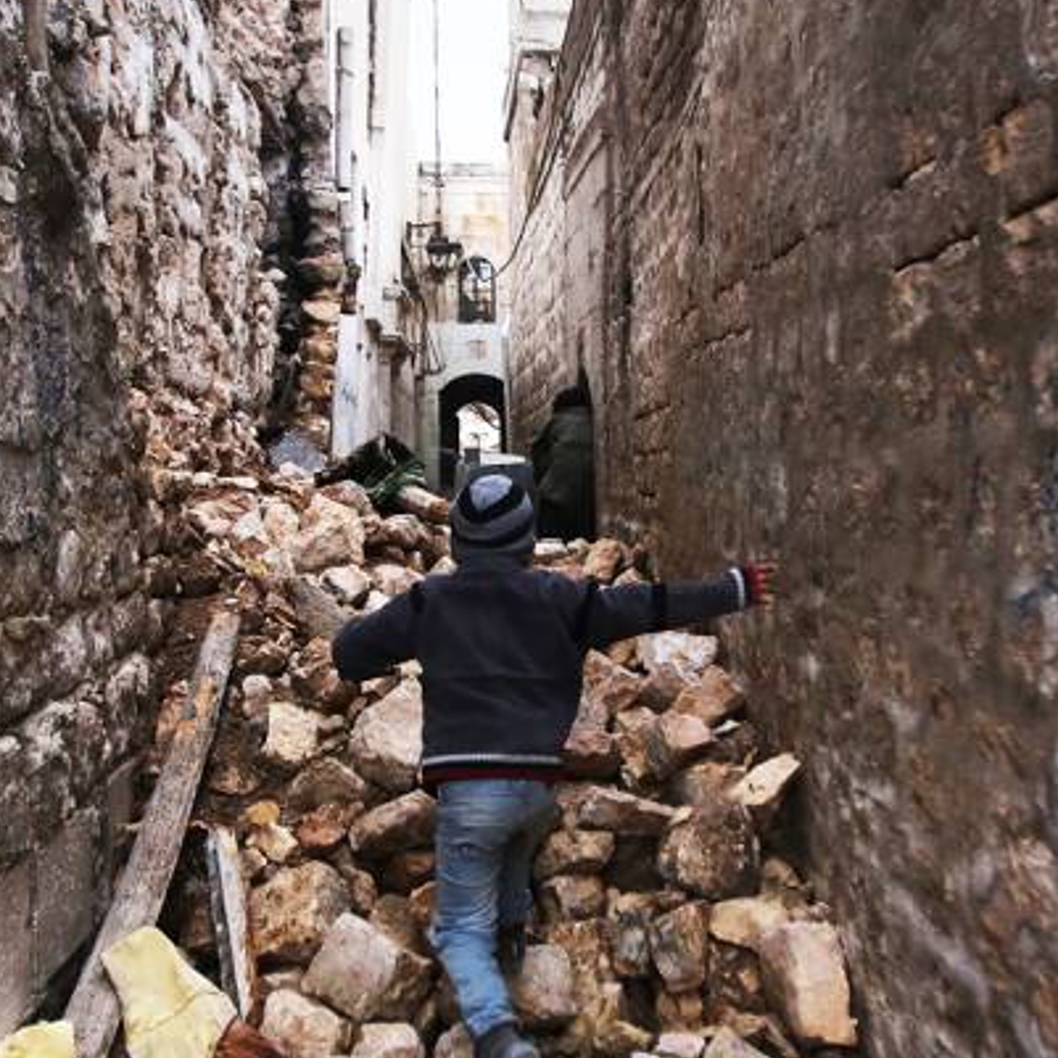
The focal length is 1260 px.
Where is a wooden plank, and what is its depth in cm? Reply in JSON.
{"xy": [233, 922], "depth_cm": 228.0}
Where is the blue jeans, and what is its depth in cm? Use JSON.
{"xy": [484, 885], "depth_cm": 216.9}
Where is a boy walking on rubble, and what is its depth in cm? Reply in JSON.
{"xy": [507, 734], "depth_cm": 218.4}
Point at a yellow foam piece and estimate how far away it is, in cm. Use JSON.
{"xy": [167, 1019], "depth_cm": 206.8}
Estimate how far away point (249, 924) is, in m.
2.32
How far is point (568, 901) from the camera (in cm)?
233.8
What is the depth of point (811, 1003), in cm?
205.3
